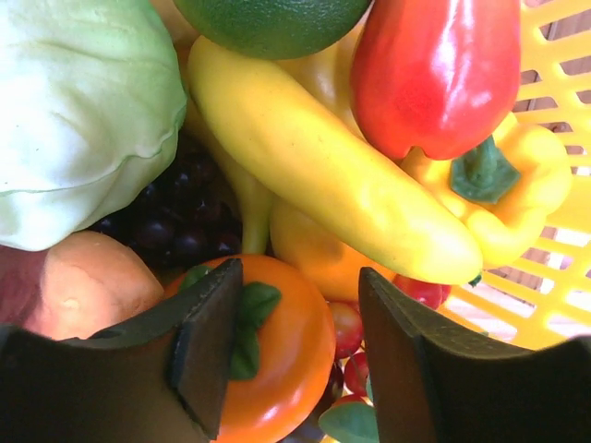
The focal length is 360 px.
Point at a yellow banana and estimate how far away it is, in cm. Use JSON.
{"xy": [273, 128], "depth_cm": 11.7}
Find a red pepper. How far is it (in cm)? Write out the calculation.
Pixel: (436, 76)
Edges: (351, 79), (519, 79)
Size in the image = 519 - 351 = 168 px
Real size: about 5.6 cm
Distance = focal length * real size / size in the image = 360 * 5.6 / 168 = 12.0 cm
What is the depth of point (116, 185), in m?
0.109
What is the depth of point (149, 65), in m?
0.106
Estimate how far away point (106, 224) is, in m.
0.142
